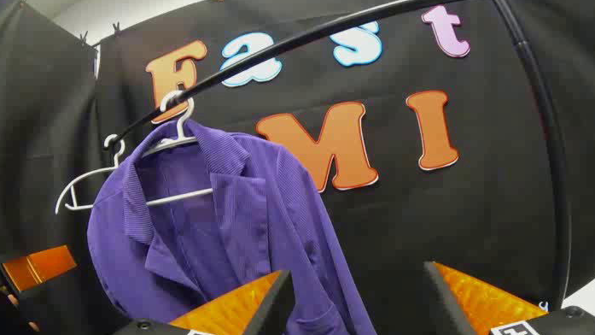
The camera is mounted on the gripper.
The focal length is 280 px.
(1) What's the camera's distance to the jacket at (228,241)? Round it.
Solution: 44 cm
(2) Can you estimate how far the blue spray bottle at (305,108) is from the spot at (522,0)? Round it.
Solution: not in this picture
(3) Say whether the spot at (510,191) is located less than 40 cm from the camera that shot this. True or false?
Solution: false
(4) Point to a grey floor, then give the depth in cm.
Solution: not in view
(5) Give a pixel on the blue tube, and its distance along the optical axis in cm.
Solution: not in the image
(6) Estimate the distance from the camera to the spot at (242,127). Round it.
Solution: 92 cm
